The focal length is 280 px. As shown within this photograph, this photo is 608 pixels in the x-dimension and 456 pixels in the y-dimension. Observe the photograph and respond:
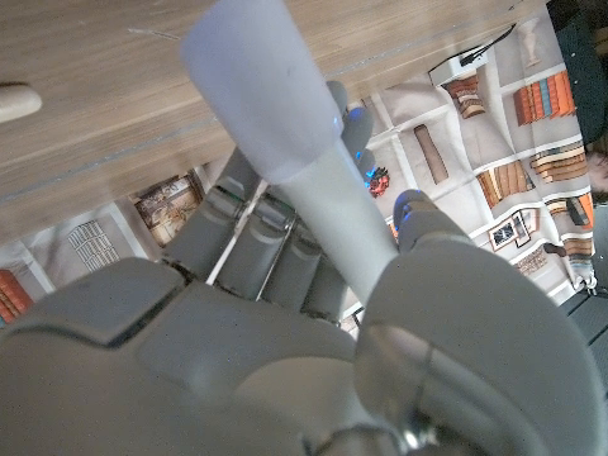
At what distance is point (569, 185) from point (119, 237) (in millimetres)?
1295

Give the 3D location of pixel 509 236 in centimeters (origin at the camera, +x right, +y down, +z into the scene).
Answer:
(64.8, 2.5, 90.9)

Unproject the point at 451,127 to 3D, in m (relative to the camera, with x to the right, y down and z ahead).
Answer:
(0.433, -0.273, 0.853)

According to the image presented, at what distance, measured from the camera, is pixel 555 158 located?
0.918 m

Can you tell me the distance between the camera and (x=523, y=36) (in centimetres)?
86.2

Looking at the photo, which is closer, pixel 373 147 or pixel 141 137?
pixel 141 137

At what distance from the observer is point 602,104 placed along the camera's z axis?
1316 mm

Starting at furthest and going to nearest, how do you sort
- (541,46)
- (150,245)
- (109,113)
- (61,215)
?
(541,46) > (150,245) > (61,215) > (109,113)

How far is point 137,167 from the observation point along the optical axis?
445 mm

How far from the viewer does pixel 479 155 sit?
87.7 centimetres

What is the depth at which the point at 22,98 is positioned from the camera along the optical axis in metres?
0.174

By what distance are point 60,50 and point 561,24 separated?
181.8 centimetres

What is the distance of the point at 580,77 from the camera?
1.285 m

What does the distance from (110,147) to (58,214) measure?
0.273m

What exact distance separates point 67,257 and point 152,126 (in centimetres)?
43.2

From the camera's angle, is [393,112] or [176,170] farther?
[393,112]

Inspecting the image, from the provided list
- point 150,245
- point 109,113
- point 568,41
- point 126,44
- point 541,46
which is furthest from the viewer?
point 568,41

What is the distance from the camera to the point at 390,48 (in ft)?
1.547

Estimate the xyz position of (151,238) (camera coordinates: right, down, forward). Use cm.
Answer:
(-33.9, 2.3, 61.4)

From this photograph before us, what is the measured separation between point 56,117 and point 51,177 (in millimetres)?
146

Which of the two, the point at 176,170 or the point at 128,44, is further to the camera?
the point at 176,170

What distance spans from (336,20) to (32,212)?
1.595 ft

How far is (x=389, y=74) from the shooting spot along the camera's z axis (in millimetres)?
634
